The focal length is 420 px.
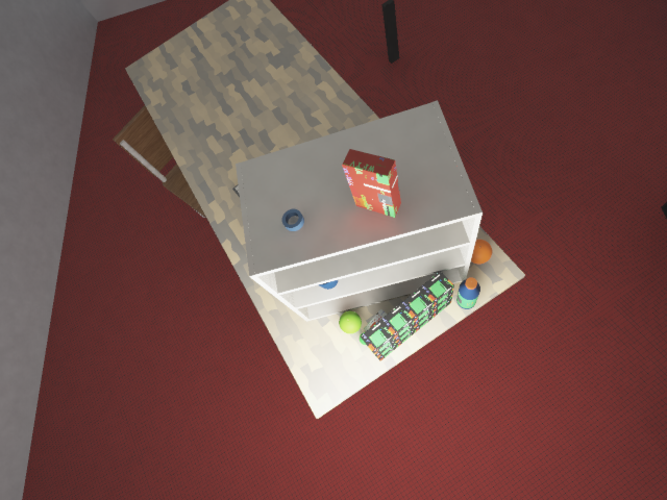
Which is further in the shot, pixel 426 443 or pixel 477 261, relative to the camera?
pixel 426 443

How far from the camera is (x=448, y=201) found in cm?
91.6

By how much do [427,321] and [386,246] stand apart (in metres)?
0.351

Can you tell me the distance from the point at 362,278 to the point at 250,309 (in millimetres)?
1354

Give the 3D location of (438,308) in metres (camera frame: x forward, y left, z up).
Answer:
(1.247, -0.313, -0.176)

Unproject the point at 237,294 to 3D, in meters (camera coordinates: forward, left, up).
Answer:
(2.482, 0.575, -0.265)

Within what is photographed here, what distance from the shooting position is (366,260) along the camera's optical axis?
107.5 centimetres

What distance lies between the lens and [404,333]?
1208mm

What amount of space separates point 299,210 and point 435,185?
1.039 feet

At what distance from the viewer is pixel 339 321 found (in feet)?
4.325

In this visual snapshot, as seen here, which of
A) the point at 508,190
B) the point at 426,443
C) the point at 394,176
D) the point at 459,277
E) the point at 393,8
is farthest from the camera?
the point at 393,8

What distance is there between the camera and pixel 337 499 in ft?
6.471

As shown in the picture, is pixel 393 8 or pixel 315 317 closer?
pixel 315 317

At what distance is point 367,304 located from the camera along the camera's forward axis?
1356 millimetres

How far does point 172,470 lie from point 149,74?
6.647ft

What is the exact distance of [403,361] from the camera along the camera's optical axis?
213.8cm

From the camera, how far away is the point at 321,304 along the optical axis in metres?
1.389
